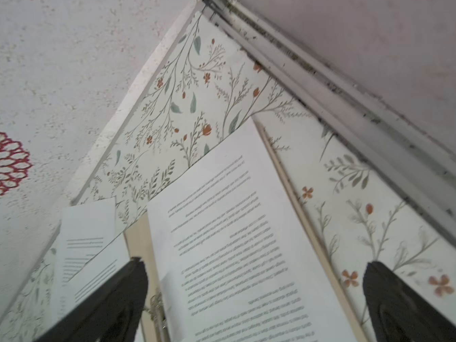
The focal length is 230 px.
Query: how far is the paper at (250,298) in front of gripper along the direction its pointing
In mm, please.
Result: approximately 82 mm
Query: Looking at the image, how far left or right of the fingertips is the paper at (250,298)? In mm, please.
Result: left by 4 mm
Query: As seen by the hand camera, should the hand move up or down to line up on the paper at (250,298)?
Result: down
